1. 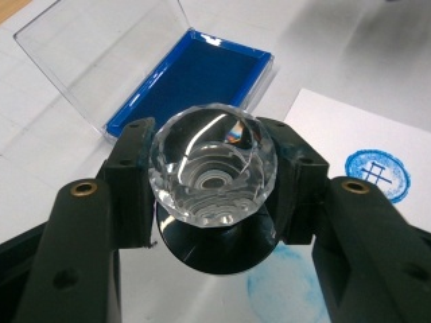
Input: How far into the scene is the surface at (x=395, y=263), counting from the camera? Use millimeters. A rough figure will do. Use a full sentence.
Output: The camera sees the surface at (x=395, y=263) at a depth of 57 millimeters.
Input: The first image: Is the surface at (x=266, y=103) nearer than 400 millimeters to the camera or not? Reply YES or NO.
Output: YES
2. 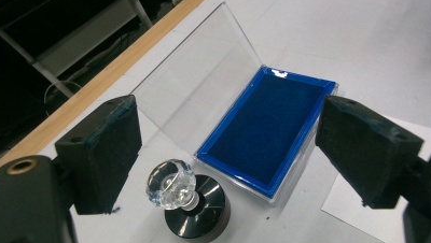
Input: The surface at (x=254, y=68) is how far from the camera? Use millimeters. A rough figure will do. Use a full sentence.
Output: The distance between the lens and the surface at (x=254, y=68) is 280 millimeters.
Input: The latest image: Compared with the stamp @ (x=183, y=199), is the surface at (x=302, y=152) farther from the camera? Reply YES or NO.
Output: YES
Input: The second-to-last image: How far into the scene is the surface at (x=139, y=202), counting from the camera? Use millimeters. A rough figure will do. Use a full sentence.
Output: Relative to the camera, the surface at (x=139, y=202) sits at a depth of 82 millimeters.
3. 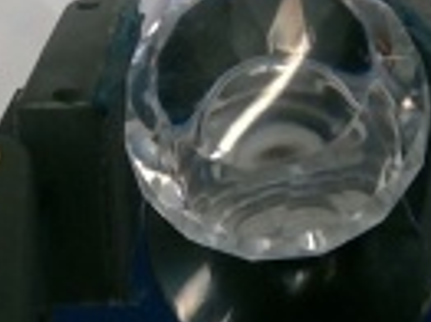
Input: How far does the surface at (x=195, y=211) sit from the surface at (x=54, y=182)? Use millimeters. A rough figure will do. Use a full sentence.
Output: Taking depth into account, the surface at (x=54, y=182) and the surface at (x=195, y=211) are 18 millimeters apart.
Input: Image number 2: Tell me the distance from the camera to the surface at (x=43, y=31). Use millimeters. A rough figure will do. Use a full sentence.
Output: The surface at (x=43, y=31) appears at a camera distance of 1315 millimeters.
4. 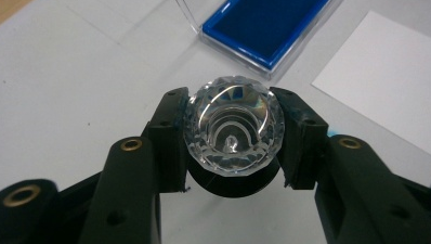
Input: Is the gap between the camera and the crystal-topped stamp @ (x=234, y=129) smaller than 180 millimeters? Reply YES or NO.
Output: YES
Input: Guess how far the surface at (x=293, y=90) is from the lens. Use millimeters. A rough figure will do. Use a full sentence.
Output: The surface at (x=293, y=90) appears at a camera distance of 210 millimeters.
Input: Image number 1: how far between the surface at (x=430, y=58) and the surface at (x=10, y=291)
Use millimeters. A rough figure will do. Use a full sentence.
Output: The distance separating the surface at (x=430, y=58) and the surface at (x=10, y=291) is roughly 338 millimeters.
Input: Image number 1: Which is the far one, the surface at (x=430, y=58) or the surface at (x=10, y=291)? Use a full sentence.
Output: Of the surface at (x=430, y=58) and the surface at (x=10, y=291), the camera is farther from the surface at (x=430, y=58).
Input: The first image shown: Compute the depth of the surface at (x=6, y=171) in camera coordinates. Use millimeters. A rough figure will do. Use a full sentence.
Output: Relative to the camera, the surface at (x=6, y=171) sits at a depth of 220 millimeters.
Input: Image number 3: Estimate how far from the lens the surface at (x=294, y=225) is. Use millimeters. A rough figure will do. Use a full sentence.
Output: Looking through the camera, the surface at (x=294, y=225) is about 91 millimeters away.
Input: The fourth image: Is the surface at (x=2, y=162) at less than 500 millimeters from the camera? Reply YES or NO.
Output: YES
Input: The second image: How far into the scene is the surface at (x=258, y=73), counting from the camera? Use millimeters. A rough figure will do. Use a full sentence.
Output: The distance between the camera and the surface at (x=258, y=73) comes out to 268 millimeters.
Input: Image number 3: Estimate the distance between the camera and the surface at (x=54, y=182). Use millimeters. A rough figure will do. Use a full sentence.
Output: The image puts the surface at (x=54, y=182) at a depth of 84 millimeters.
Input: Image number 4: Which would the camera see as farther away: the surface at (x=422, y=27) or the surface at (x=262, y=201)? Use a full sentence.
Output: Of the surface at (x=422, y=27) and the surface at (x=262, y=201), the one sitting further away is the surface at (x=422, y=27).
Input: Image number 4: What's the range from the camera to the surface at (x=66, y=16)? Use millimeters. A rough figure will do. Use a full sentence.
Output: The image puts the surface at (x=66, y=16) at a depth of 283 millimeters.
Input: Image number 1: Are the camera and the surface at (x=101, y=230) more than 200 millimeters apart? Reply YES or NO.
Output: NO
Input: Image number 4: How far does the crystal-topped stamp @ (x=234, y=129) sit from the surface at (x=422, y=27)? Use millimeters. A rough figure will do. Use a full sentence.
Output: The Euclidean distance from the surface at (x=422, y=27) to the crystal-topped stamp @ (x=234, y=129) measures 241 millimeters.
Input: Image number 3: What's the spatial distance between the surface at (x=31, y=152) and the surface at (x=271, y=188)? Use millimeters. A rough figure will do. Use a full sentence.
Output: The surface at (x=31, y=152) and the surface at (x=271, y=188) are 30 millimeters apart.
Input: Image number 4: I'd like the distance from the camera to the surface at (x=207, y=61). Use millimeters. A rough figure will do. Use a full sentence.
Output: The distance from the camera to the surface at (x=207, y=61) is 233 millimeters.
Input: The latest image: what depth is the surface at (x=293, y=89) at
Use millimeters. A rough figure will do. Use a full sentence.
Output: The z-distance from the camera to the surface at (x=293, y=89) is 211 millimeters.
